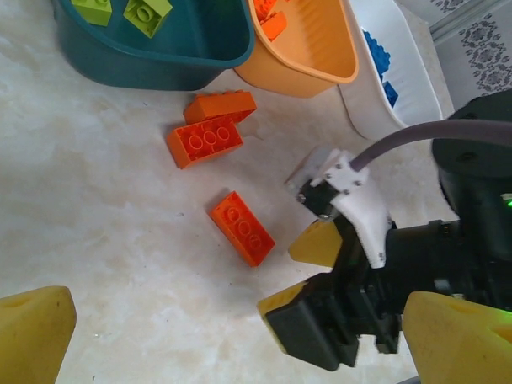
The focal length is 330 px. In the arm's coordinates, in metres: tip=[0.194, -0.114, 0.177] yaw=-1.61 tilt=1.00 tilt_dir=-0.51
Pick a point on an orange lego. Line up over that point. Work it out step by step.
Orange lego: pixel (205, 140)
Going straight down, the gripper lands at: (96, 313)
Error right in the image ≈ 0.064 m
Error up in the image ≈ 0.143 m
Image right, in the arm's axes = (cos(yaw), sin(yaw)) = (cos(-1.61), sin(-1.61)) = (-0.039, -0.999)
Image up, in the arm's axes = (-sin(yaw), cos(yaw)) = (0.999, -0.039)
Move = error right * image right + error up * image up = 0.064 * (-0.039, -0.999) + 0.143 * (0.999, -0.039) = (0.140, -0.070) m
Goal = tip + move = (0.194, -0.114) + (0.140, -0.070) = (0.334, -0.184) m
Distance to move = sqrt(0.140^2 + (-0.070)^2) = 0.157 m
Already lined up (within 0.02 m)? 0.157 >= 0.02, so no
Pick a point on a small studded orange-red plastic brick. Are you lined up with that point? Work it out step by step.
Small studded orange-red plastic brick: pixel (232, 216)
Going straight down, the gripper lands at: (96, 313)
Error right in the image ≈ 0.102 m
Error up in the image ≈ 0.084 m
Image right, in the arm's axes = (cos(yaw), sin(yaw)) = (cos(-1.61), sin(-1.61)) = (-0.039, -0.999)
Image up, in the arm's axes = (-sin(yaw), cos(yaw)) = (0.999, -0.039)
Move = error right * image right + error up * image up = 0.102 * (-0.039, -0.999) + 0.084 * (0.999, -0.039) = (0.080, -0.105) m
Goal = tip + move = (0.194, -0.114) + (0.080, -0.105) = (0.274, -0.219) m
Distance to move = sqrt(0.080^2 + (-0.105)^2) = 0.132 m
Lined up (within 0.02 m)? 0.132 >= 0.02, so no
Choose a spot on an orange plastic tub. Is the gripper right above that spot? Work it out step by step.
Orange plastic tub: pixel (311, 59)
Going straight down, the gripper lands at: (96, 313)
Error right in the image ≈ 0.222 m
Error up in the image ≈ 0.323 m
Image right, in the arm's axes = (cos(yaw), sin(yaw)) = (cos(-1.61), sin(-1.61)) = (-0.039, -0.999)
Image up, in the arm's axes = (-sin(yaw), cos(yaw)) = (0.999, -0.039)
Move = error right * image right + error up * image up = 0.222 * (-0.039, -0.999) + 0.323 * (0.999, -0.039) = (0.314, -0.234) m
Goal = tip + move = (0.194, -0.114) + (0.314, -0.234) = (0.508, -0.348) m
Distance to move = sqrt(0.314^2 + (-0.234)^2) = 0.392 m
Lined up (within 0.02 m)? 0.392 >= 0.02, so no
